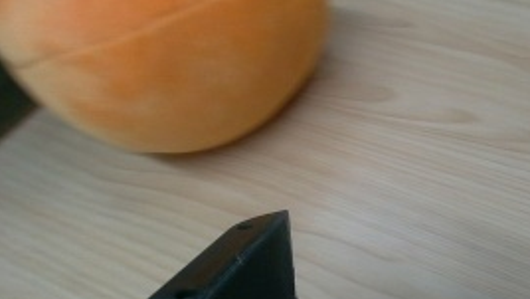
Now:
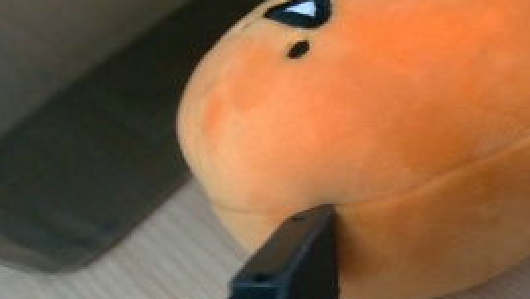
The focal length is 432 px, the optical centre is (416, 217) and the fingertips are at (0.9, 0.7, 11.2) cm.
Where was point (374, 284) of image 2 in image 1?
[137, 104]
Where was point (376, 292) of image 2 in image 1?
[147, 99]
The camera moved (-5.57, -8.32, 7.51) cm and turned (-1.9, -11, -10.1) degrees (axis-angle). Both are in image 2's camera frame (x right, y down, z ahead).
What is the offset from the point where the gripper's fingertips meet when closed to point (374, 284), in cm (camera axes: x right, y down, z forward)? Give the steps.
Match in image 1: (137, 104)
Lens distortion: small
Without the rotation = (137, 104) rotated by (1.9, 11, 10.1) degrees = (263, 63)
Disparity in y = 63 - 284 = -221 px
Pixels from centre = 63 - 217 = -154 px
Depth = (focal length * move down - pixels from centre * move ahead) / disparity = (432 * (-8.32) - (-154) * 7.51) / (-221) = (-3594.24 - (-1156.54)) / (-221) = -2437.7 / (-221) = 11.0 cm
Right of the camera = (x - centre x) * depth / focal length = (374 - 416) * 11.0 / 432 = -1.1 cm
Down from the camera = (y - centre y) * depth / focal length = (284 - 217) * 11.0 / 432 = 1.7 cm
Offset = (right, down, depth) - fingertips = (-1.1, 1.7, 11.0) - (0.9, 0.7, 11.2) = (-2.0, 1.0, -0.2) cm
Between the fingers? yes
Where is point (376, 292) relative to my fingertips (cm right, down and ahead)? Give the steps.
Match in image 1: (147, 99)
Lens distortion: small
Without the rotation = (147, 99) rotated by (1.9, 11, 10.1) degrees = (272, 59)
Disparity in y = 59 - 292 = -233 px
Pixels from centre = 59 - 217 = -158 px
Depth = (focal length * move down - pixels from centre * move ahead) / disparity = (432 * (-8.32) - (-158) * 7.51) / (-233) = (-3594.24 - (-1186.58)) / (-233) = -2407.66 / (-233) = 10.3 cm
Right of the camera = (x - centre x) * depth / focal length = (376 - 416) * 10.3 / 432 = -1.0 cm
Down from the camera = (y - centre y) * depth / focal length = (292 - 217) * 10.3 / 432 = 1.8 cm
Offset = (right, down, depth) - fingertips = (-1.0, 1.8, 10.3) - (0.9, 0.7, 11.2) = (-1.9, 1.1, -0.9) cm
Between the fingers? yes
